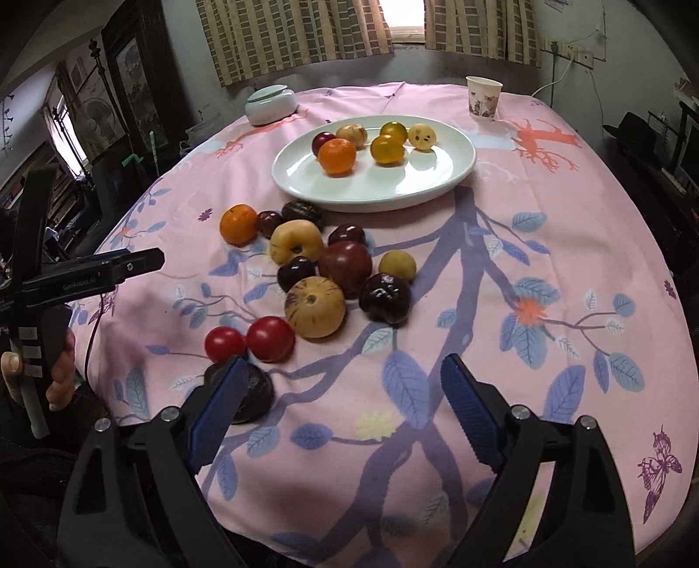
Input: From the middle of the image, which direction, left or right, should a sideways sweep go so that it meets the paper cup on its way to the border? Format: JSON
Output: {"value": "right"}
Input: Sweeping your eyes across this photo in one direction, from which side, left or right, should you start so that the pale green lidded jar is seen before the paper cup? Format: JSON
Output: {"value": "left"}
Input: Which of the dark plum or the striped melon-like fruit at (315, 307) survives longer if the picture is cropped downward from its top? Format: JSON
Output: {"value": "the striped melon-like fruit"}
